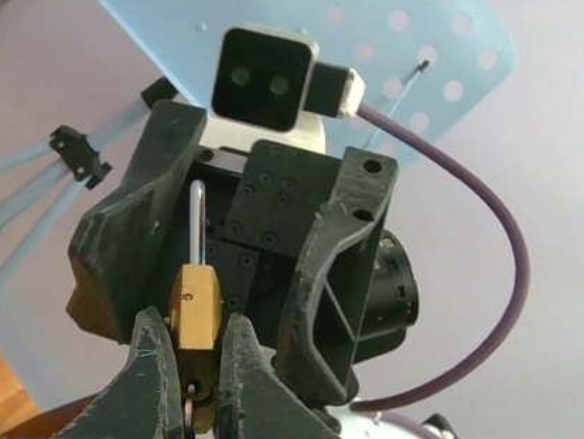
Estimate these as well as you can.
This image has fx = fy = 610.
**Is pixel (546, 407) farther from the camera than pixel (338, 296), or is it the other way around?**
Farther: pixel (546, 407)

**If I drew a straight line from pixel (489, 155) to pixel (299, 17), how long would it be?**
That's roughly 386 mm.

**Quick one: depth of pixel (166, 407)?**
About 87 mm from the camera.

**How far off is pixel (489, 155) from whoever took this picture?**
848 mm or so.

**Quick one: depth of pixel (102, 257)?**
It's 155 mm away.

**How far away does pixel (577, 48) sit from the point where this was shot?**
I'd estimate 839 mm.

**Need depth of pixel (299, 17) from the camera.**
573 mm.

